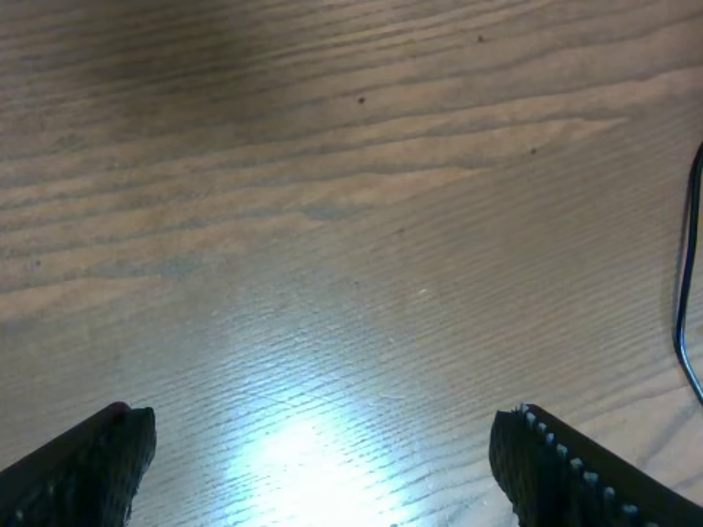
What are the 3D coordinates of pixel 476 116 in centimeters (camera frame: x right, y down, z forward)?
(7.0, -8.3, 27.4)

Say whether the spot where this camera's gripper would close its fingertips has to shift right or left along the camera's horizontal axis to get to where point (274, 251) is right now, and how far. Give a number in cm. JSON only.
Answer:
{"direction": "left", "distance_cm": 3.4}

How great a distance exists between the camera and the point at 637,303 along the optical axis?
308 mm

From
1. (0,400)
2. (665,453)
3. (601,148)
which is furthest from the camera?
(665,453)

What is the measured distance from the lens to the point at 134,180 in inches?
8.95

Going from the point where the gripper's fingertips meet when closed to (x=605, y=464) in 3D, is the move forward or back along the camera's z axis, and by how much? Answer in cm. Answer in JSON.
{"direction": "back", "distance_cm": 2.4}

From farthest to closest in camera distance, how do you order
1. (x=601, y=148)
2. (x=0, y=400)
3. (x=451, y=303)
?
(x=601, y=148) > (x=451, y=303) > (x=0, y=400)

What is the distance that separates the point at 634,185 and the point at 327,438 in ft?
0.793

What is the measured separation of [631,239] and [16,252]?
344mm

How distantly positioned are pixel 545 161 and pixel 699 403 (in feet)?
0.639

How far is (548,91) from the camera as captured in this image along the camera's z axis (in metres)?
0.285

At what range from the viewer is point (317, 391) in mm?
256

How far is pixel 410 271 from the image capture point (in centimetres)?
26.7

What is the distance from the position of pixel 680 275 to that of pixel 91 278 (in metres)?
0.350

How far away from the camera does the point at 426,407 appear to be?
273 mm

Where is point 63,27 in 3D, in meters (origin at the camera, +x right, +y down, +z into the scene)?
(-0.137, -0.112, 0.216)

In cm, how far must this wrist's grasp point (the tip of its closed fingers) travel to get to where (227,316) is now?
15.8

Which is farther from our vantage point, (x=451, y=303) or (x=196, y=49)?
(x=451, y=303)

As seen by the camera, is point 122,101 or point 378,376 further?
point 378,376

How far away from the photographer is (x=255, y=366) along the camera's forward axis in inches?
9.72

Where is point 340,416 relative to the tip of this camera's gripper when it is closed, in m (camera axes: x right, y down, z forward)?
(0.000, 0.050, 0.165)

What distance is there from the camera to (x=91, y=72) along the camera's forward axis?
220 mm

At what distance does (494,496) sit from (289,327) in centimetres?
16.3

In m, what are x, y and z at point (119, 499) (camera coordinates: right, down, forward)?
(-0.044, 0.045, 0.087)

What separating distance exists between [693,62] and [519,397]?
23.9 cm

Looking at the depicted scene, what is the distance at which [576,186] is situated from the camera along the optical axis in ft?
0.960

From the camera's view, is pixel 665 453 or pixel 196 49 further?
pixel 665 453
